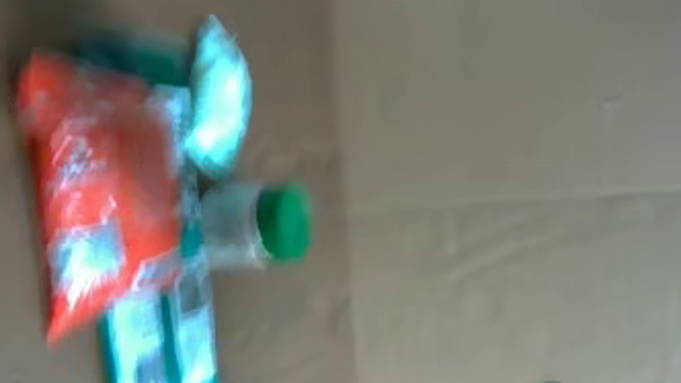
longest extent of the red snack packet @ column 93, row 117 (centimetres): 14.8
depth reading for the red snack packet @ column 93, row 117 (centimetres): 40.8
